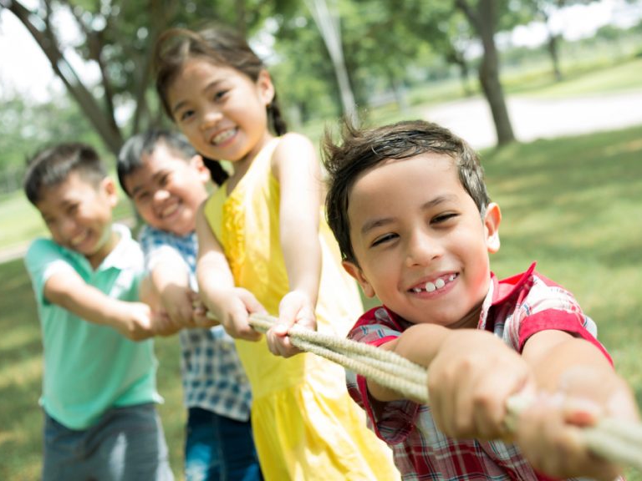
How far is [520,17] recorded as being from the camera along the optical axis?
45.5m

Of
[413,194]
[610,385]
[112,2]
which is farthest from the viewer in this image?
[112,2]

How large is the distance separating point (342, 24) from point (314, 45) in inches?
82.0

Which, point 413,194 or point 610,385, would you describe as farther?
point 413,194

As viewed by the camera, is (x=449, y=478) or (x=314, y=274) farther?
(x=314, y=274)

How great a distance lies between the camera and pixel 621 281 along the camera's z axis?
16.9 feet

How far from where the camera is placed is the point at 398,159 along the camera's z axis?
142 centimetres

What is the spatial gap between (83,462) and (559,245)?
15.7 feet

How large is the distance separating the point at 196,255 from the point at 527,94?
3694cm

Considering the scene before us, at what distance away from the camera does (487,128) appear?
2245cm

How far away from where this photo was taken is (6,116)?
169ft

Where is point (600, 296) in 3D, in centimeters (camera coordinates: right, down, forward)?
(179, 36, 491)

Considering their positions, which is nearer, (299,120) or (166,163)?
(166,163)

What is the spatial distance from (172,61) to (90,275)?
98 cm

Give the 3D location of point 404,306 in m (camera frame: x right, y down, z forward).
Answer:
(0.15, 0.12, 1.42)

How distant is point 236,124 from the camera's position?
228cm

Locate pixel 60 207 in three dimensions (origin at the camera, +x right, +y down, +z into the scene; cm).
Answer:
(-94, -12, 285)

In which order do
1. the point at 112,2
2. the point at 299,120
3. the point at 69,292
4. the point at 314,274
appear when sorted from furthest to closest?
the point at 299,120, the point at 112,2, the point at 69,292, the point at 314,274

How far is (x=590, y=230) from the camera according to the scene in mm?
6795

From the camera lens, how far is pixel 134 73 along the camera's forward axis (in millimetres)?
15839

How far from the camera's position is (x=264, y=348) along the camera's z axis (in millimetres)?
2137

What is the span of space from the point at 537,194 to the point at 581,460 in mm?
9034

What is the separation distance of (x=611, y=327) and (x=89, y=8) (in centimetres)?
975
